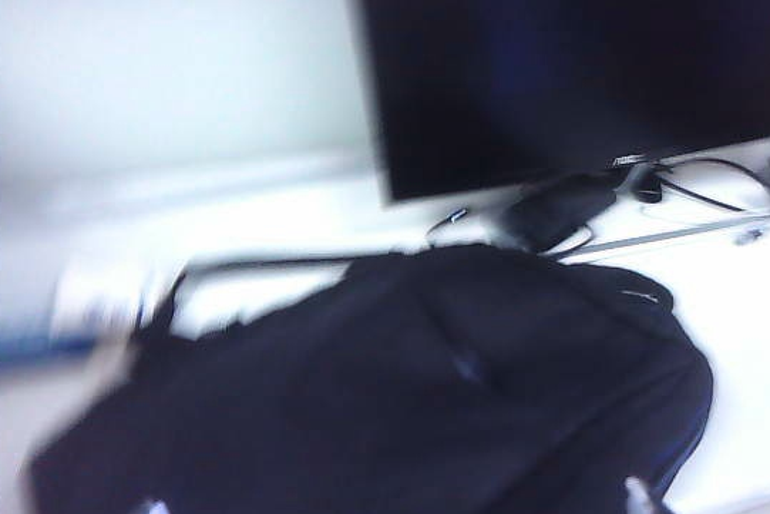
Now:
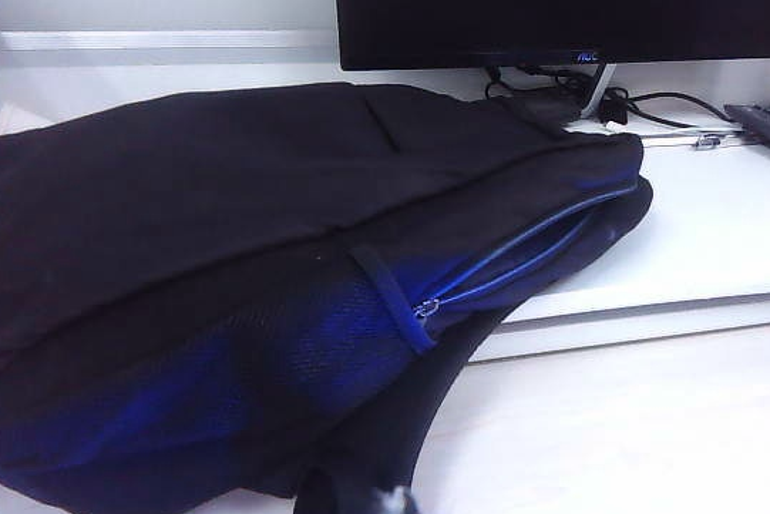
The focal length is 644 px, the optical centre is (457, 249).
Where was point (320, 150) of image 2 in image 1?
[402, 411]
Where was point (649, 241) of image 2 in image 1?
[711, 421]
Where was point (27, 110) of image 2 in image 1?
[81, 267]
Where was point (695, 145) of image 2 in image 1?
[736, 242]
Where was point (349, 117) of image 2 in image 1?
[416, 336]
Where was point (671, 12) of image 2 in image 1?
[709, 108]
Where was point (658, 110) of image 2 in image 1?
[694, 178]
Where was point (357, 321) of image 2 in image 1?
out of view
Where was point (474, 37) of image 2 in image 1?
[512, 162]
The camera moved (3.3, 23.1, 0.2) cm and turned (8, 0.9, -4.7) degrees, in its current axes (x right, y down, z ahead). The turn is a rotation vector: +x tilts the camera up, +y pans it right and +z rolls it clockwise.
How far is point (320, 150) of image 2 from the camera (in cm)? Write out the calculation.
Same point in image 1: (402, 411)
Lens distortion: small
Without the rotation = (402, 411) rotated by (-8, -0.9, 4.7) degrees = (371, 505)
Disparity in y = 505 - 150 = 355 px
Pixels from centre = 505 - 249 = 256 px
Depth = (focal length * move down - pixels from centre * move ahead) / disparity = (644 * 23.1 - 256 * 0.2) / 355 = (14876.4 - 51.2) / 355 = 14825.2 / 355 = 41.8 cm
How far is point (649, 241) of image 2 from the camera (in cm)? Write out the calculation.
Same point in image 1: (711, 421)
Lens distortion: small
Without the rotation = (711, 421) rotated by (-8, -0.9, 4.7) degrees = (693, 542)
Disparity in y = 542 - 241 = 301 px
Pixels from centre = 542 - 249 = 293 px
Depth = (focal length * move down - pixels from centre * move ahead) / disparity = (644 * 23.1 - 293 * 0.2) / 301 = (14876.4 - 58.6) / 301 = 14817.8 / 301 = 49.2 cm
